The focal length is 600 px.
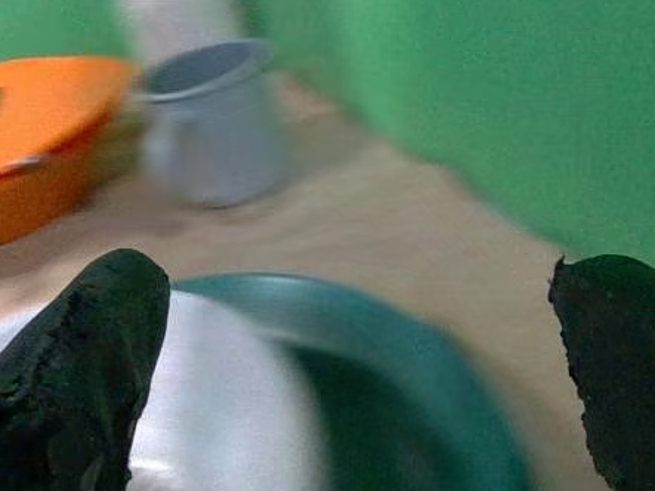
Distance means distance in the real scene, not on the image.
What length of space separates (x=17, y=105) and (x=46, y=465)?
0.438m

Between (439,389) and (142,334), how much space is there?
0.128m

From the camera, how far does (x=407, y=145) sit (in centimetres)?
35.7

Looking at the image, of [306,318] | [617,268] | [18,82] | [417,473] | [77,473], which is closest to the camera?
[77,473]

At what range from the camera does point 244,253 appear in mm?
315

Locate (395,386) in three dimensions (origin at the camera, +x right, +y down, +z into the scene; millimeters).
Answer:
(23, 48, 202)

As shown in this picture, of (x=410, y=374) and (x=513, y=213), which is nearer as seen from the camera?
(x=410, y=374)

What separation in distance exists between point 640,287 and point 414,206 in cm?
23.5

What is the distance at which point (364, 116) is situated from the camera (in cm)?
39.4

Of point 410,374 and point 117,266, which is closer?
point 117,266

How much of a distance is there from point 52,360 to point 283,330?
171mm

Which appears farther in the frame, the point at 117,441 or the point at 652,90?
the point at 652,90

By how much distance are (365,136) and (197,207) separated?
4.61 inches

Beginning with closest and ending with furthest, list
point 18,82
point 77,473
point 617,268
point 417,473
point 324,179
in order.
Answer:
point 77,473 → point 617,268 → point 417,473 → point 324,179 → point 18,82

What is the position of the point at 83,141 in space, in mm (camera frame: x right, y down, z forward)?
(-141, -60, 342)

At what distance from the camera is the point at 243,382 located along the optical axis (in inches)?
6.58

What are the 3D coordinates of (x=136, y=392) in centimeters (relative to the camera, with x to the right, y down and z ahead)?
(-2.6, 2.0, 8.2)

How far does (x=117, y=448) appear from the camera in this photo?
0.245 ft

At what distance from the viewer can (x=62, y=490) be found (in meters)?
0.065

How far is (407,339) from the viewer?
213 mm

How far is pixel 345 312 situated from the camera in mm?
232

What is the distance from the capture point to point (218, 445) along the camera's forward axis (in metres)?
0.173

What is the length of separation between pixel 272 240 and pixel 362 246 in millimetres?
52
